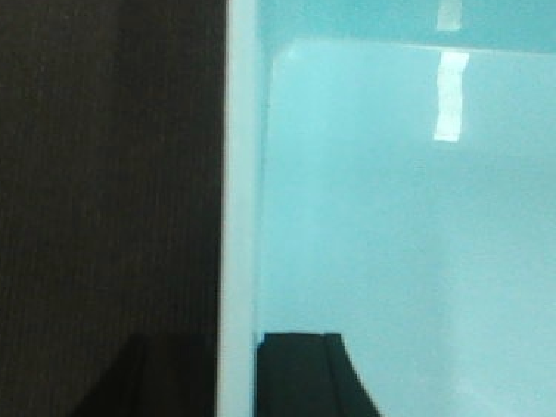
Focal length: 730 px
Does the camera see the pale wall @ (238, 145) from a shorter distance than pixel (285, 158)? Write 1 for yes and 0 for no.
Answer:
1
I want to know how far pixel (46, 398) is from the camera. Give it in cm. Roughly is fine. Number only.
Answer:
21
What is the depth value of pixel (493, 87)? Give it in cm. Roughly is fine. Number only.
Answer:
22
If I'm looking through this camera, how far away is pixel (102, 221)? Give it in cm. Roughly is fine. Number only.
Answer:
22
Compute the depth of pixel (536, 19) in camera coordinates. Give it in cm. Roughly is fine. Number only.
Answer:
22
